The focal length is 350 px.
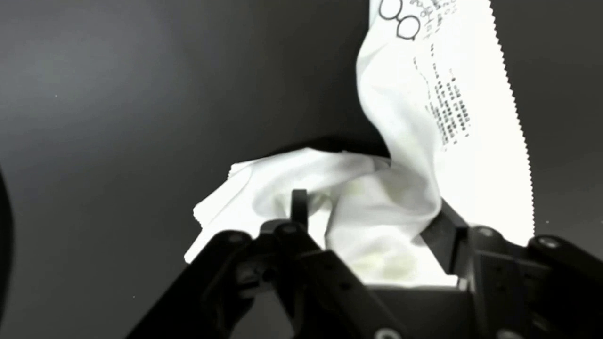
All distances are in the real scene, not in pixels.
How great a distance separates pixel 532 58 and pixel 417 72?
59 mm

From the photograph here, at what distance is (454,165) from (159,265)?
20.7cm

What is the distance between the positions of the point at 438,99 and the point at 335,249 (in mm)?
85

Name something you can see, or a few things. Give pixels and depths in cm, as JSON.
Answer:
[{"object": "white towel", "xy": [400, 188], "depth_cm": 15.8}]

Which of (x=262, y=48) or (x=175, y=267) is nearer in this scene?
(x=262, y=48)

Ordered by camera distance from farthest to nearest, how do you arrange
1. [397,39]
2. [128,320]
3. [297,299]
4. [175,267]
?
[128,320], [175,267], [397,39], [297,299]

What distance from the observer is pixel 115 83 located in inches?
7.44

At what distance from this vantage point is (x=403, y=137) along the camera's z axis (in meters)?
0.154

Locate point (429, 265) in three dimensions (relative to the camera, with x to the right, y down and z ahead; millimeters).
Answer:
(60, 46, 166)

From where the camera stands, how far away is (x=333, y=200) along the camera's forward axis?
0.547 feet

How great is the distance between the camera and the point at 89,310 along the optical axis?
281 millimetres

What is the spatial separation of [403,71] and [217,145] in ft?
0.357

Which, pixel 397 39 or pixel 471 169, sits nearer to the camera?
pixel 397 39

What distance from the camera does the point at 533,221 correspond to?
201 mm

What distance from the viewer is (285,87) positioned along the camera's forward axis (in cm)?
18.2

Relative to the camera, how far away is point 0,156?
8.60 inches

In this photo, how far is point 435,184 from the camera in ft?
0.490

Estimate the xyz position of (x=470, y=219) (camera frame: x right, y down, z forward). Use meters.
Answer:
(0.090, 0.026, 0.186)
